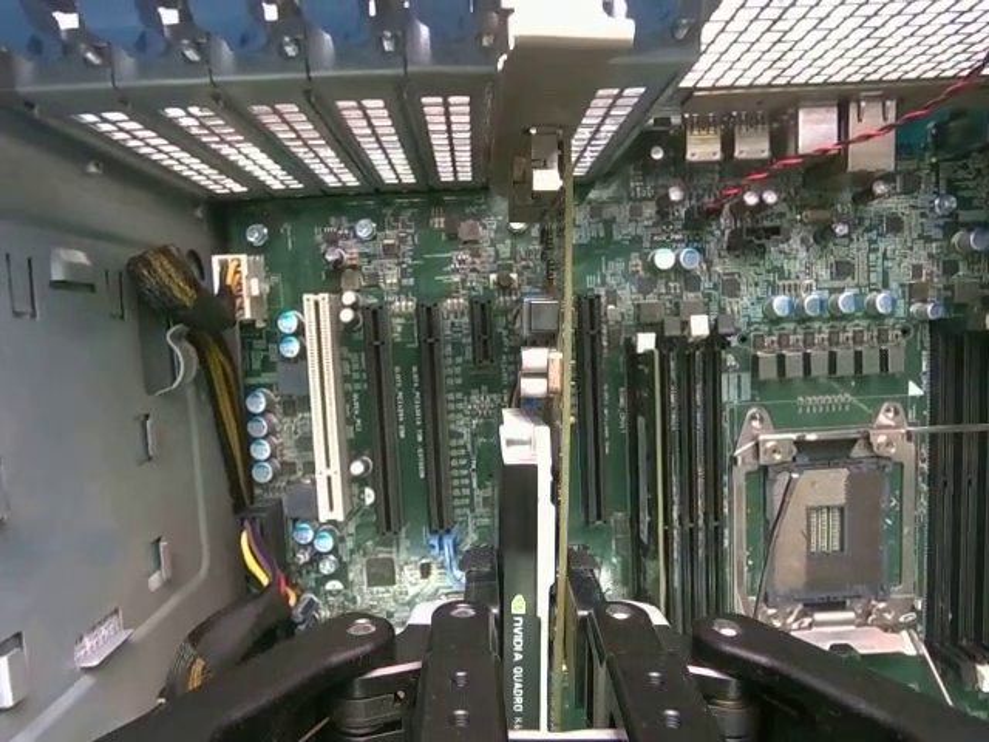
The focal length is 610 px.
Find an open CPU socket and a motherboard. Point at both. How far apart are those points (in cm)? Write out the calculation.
Open CPU socket: pixel (827, 524), depth ≈ 24.8 cm
Motherboard: pixel (416, 309), depth ≈ 23.8 cm
Difference across the image ≈ 18.9 cm
Depth difference = 24.8 - 23.8 = 1.0 cm
Distance = √(difference across the image² + depth difference²) = √(18.9² + 1.0²) = 18.9 cm
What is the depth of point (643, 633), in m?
0.10
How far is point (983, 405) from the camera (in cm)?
24.4
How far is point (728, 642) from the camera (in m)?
0.10
